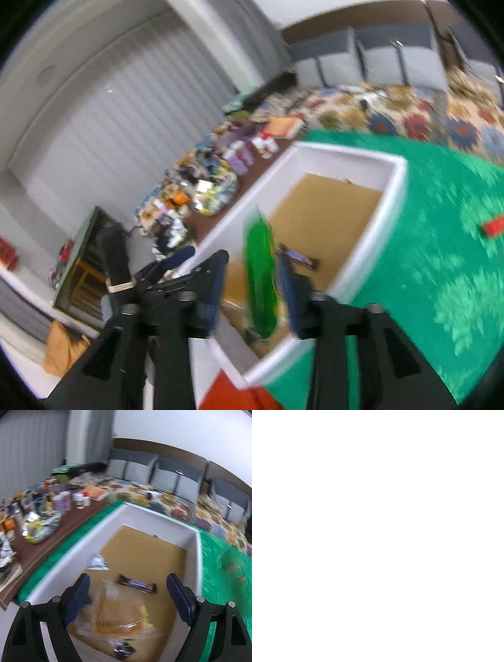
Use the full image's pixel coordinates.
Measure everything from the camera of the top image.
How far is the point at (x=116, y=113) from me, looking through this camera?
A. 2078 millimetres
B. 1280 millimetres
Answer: A.
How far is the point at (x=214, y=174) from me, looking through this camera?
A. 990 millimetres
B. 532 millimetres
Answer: A.
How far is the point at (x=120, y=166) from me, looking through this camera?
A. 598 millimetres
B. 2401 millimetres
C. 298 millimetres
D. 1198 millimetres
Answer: B.
